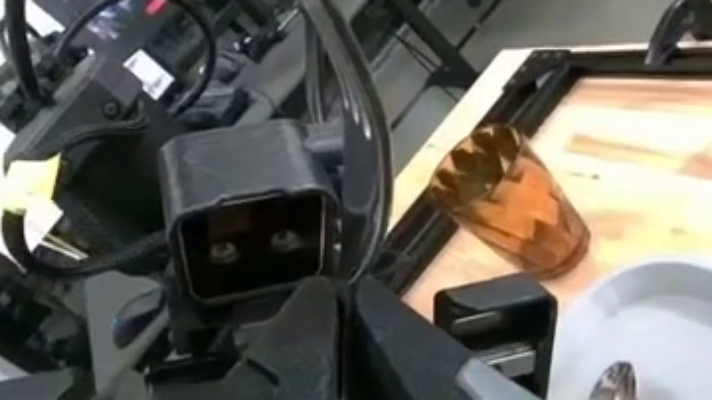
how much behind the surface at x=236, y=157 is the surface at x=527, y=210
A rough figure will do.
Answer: 13 in
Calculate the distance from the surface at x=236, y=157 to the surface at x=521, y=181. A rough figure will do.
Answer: 14 in
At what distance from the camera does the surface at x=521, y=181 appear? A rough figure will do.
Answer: 20 in
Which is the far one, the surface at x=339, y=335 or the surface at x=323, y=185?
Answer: the surface at x=323, y=185
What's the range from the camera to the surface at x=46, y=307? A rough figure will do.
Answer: 133 in
